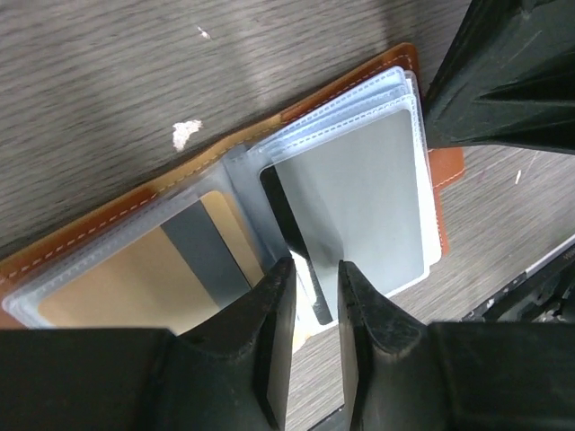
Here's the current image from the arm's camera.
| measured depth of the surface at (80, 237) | 11.3 cm |
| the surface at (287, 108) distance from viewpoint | 12.4 cm |
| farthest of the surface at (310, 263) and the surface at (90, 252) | the surface at (310, 263) |
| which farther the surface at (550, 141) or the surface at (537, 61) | the surface at (550, 141) |
